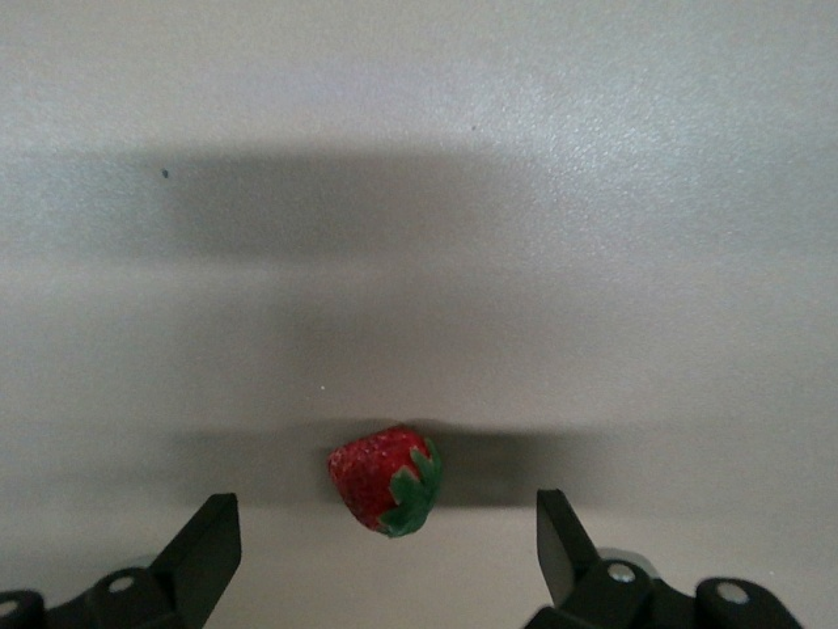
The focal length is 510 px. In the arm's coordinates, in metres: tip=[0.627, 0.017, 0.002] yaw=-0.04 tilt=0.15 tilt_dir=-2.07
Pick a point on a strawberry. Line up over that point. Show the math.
Strawberry: pixel (385, 480)
Going straight down, the gripper lands at: (388, 501)
Gap right in the image ≈ 0.000 m
Gap up in the image ≈ 0.014 m
Image right, in the arm's axes = (cos(yaw), sin(yaw)) = (cos(-0.04), sin(-0.04)) = (0.999, -0.040)
Image up, in the arm's axes = (-sin(yaw), cos(yaw)) = (0.040, 0.999)
Move = gap right × image right + gap up × image up = 0.000 × (0.999, -0.040) + 0.014 × (0.040, 0.999) = (0.001, 0.014) m
Goal = tip + move = (0.627, 0.017) + (0.001, 0.014) = (0.628, 0.031) m
Length of the move = √(0.001² + 0.014²) = 0.014 m
Already lined up (within 0.02 m)? 0.014 < 0.02, so yes
